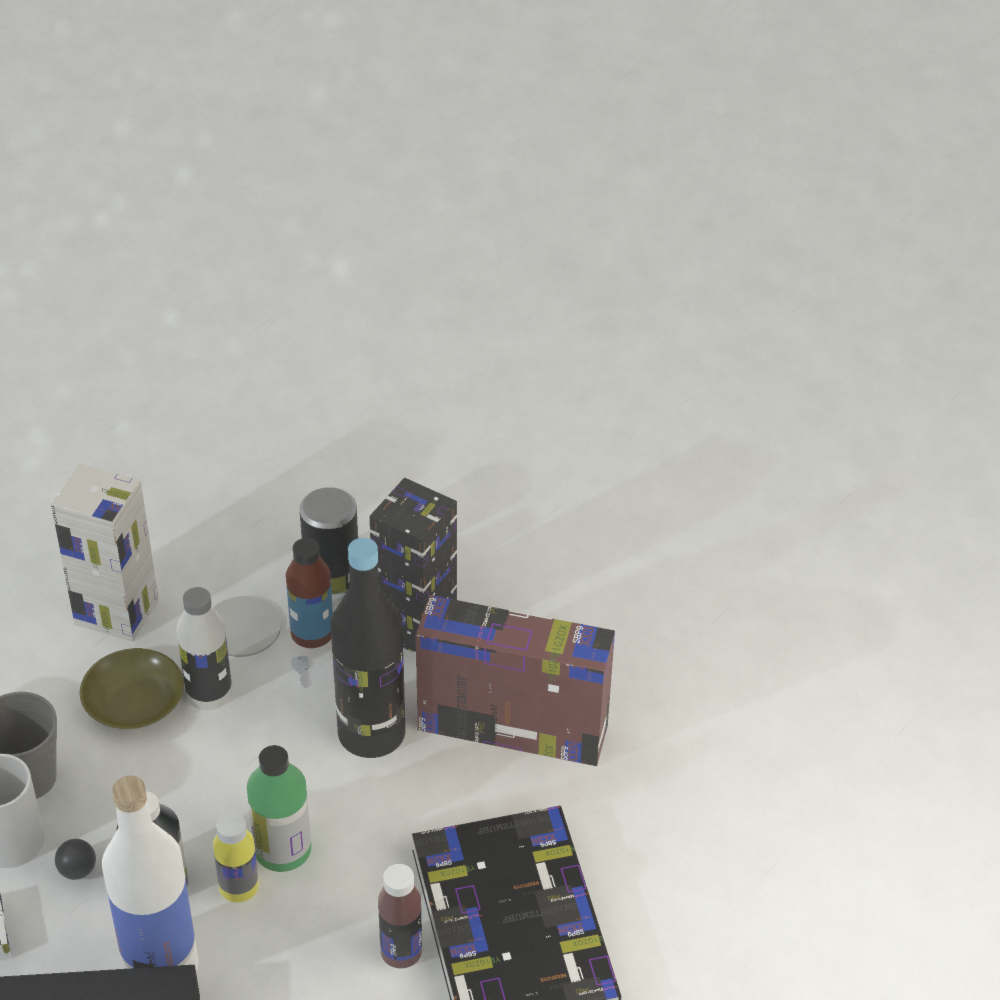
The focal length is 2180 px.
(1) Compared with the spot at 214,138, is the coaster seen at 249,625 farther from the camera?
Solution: no
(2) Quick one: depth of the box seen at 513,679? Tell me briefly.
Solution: The estimated depth of the box seen at 513,679 from the camera is 2.33 metres.
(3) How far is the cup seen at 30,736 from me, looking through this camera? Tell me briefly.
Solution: The distance between the lens and the cup seen at 30,736 is 2.38 metres.
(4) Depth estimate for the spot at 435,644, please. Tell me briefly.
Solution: The spot at 435,644 is at a depth of 2.32 metres.
